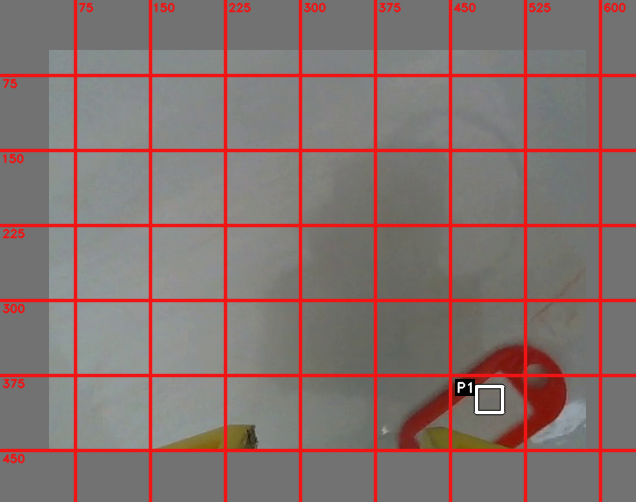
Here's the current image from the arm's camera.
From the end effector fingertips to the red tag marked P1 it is 49 millimetres.
